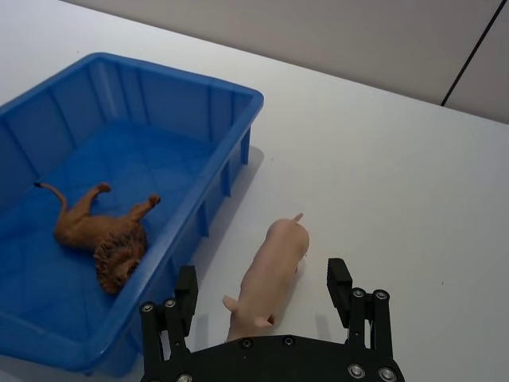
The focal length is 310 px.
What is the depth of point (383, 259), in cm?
25.5
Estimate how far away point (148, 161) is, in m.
0.31
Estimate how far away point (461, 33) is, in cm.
36.8
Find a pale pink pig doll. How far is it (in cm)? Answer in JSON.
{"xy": [270, 271], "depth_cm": 19.2}
